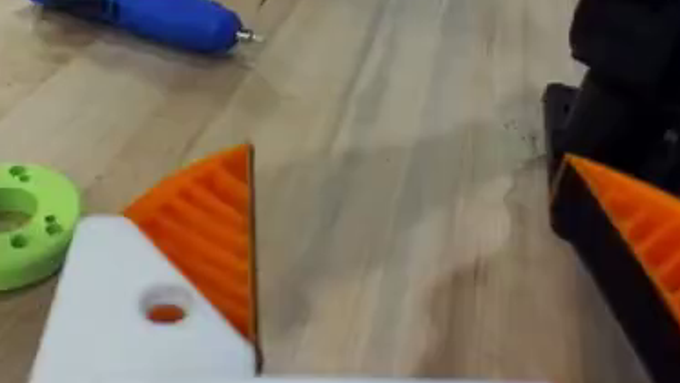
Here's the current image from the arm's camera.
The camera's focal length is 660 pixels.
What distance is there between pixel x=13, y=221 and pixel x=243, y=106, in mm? 199 mm
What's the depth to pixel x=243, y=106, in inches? 20.0 in
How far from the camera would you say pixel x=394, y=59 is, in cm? 61.0 cm
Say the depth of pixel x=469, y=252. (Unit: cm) 42.8 cm
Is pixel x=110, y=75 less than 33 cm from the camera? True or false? false
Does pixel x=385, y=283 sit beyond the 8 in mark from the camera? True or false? true
